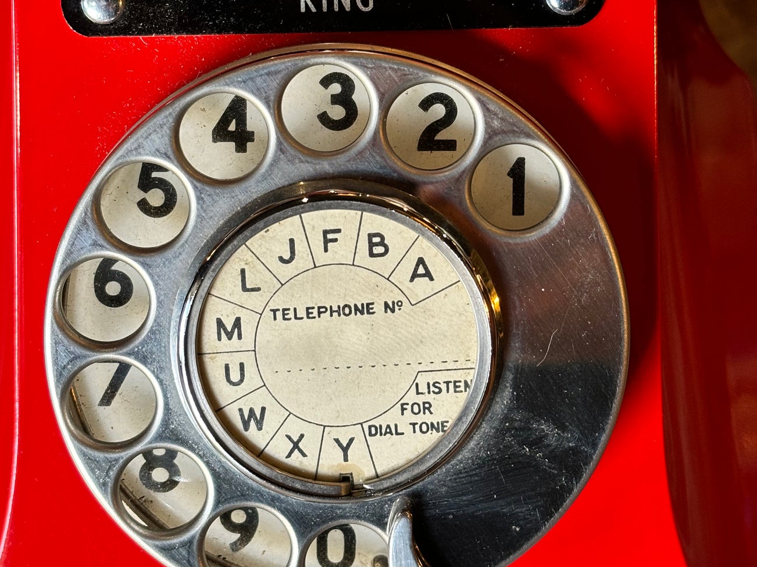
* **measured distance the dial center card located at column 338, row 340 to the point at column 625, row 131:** 5 centimetres
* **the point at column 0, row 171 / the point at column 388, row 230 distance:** 7 centimetres
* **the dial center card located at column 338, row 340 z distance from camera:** 22 centimetres
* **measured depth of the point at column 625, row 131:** 23 centimetres
